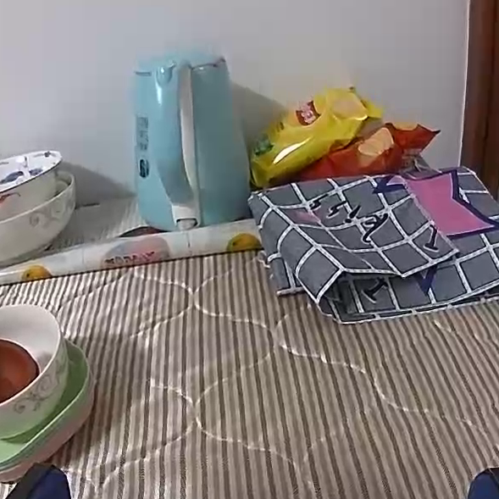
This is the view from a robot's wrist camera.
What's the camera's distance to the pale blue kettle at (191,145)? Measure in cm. 53.9 cm
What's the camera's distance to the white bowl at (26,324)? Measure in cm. 40.4 cm
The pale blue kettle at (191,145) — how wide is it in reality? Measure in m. 0.123 m
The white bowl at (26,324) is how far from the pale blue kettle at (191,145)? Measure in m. 0.265 m
